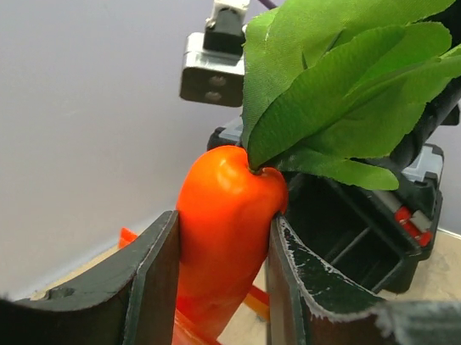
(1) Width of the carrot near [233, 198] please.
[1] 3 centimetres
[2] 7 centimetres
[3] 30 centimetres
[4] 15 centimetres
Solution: [1] 3 centimetres
